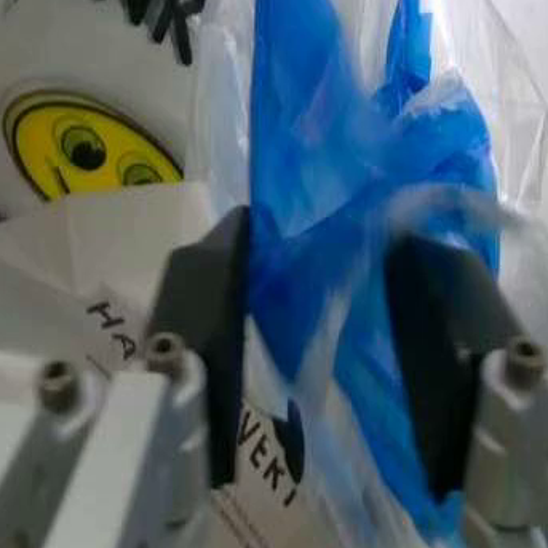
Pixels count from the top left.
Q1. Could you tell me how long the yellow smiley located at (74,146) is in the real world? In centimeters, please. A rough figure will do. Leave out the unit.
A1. 7

